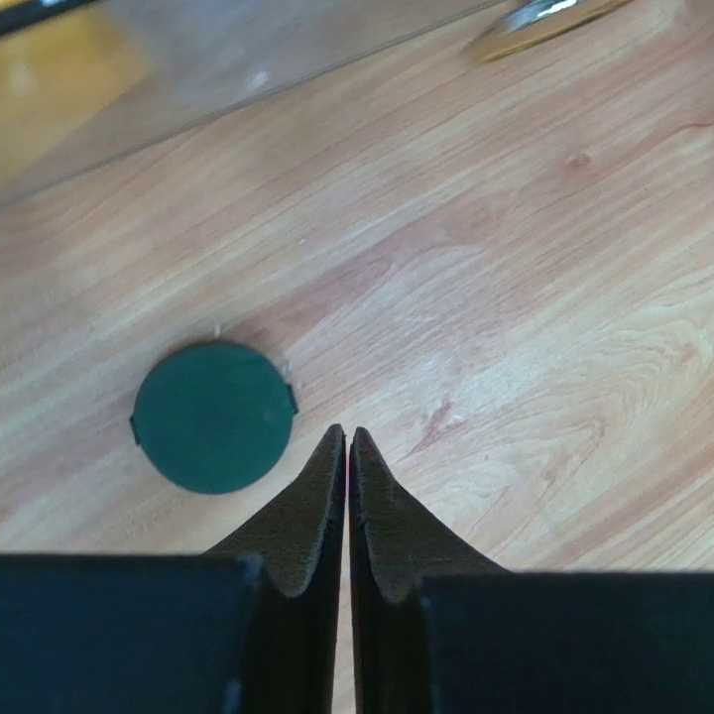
Judging by eye, the green disc at (x=215, y=408) is 216 mm from the camera.
To grasp the green disc at (x=215, y=408), the gripper must open about 51 mm.
